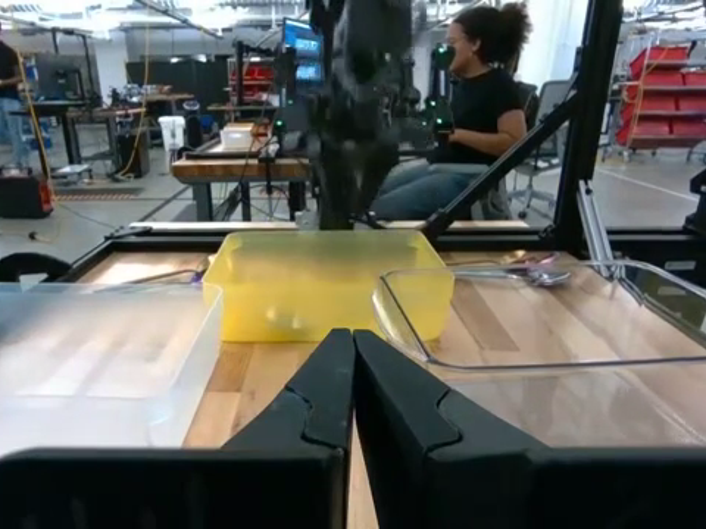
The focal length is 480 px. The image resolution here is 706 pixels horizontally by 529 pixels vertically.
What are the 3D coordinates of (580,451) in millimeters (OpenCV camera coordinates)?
(17, 14, 37)

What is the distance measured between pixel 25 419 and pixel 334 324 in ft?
0.924

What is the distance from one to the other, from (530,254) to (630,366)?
0.314 meters

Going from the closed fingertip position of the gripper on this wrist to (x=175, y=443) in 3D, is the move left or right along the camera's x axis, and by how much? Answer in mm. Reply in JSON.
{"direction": "left", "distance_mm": 131}

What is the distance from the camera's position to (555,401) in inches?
16.15

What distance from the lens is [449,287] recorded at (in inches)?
19.22

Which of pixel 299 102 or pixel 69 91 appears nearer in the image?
pixel 299 102

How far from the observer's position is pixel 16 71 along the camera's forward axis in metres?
4.274

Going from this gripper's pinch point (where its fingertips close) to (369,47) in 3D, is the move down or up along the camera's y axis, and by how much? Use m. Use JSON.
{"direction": "up", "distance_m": 0.217}

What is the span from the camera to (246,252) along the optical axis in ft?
1.978

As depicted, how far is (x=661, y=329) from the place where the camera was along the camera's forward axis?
0.537m

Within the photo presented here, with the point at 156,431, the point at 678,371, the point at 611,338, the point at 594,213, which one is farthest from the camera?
the point at 594,213

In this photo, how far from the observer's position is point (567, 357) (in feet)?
1.572

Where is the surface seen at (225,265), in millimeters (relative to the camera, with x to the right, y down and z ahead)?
(-145, 1, 529)

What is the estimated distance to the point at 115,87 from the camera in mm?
4743

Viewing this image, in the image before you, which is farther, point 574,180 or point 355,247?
point 574,180

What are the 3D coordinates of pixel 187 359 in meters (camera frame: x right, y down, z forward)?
(-0.126, 0.072, 0.351)

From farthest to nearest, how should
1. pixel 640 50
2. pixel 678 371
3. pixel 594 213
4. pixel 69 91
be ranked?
1. pixel 640 50
2. pixel 69 91
3. pixel 594 213
4. pixel 678 371

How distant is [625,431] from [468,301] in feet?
0.804

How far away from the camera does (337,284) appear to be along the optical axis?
474mm

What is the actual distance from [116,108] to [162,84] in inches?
21.29

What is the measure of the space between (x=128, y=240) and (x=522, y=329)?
60.9 cm

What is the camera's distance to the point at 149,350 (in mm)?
466

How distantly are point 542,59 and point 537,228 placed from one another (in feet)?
15.458

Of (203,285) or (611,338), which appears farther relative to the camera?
(611,338)

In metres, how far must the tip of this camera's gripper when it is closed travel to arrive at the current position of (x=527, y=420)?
0.325

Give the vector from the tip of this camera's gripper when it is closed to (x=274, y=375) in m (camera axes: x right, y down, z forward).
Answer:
(-0.074, 0.083, 0.328)
